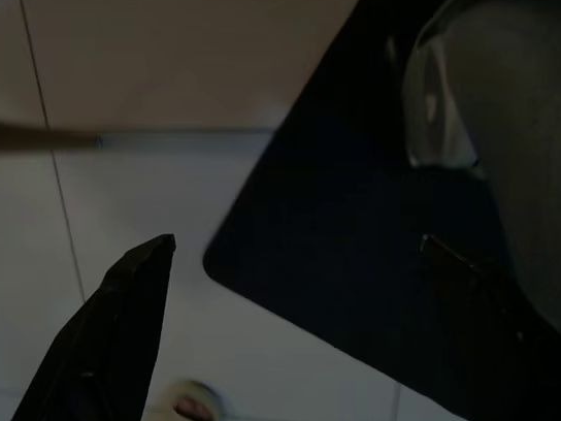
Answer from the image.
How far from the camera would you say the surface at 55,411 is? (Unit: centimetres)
Estimated at 6.2 centimetres.
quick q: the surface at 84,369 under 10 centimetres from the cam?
yes
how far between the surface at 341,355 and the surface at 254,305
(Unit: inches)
Roughly 5.5 inches.
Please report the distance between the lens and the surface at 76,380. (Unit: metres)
I'd estimate 0.065 metres.
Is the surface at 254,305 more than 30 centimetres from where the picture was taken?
yes
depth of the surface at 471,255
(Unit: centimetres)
I'd estimate 9.3 centimetres.
